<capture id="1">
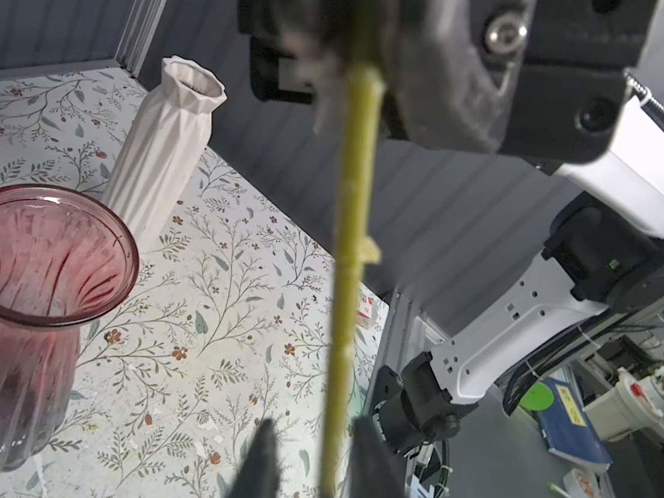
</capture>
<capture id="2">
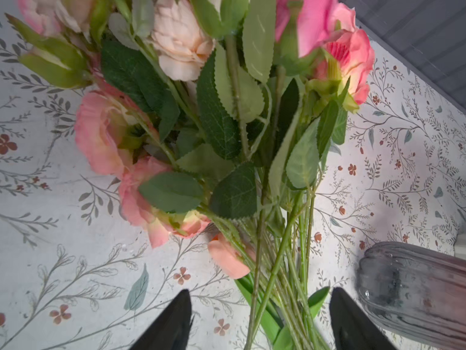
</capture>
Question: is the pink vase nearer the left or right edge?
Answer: Right.

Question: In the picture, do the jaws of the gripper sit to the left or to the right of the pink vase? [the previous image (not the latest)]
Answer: Right.

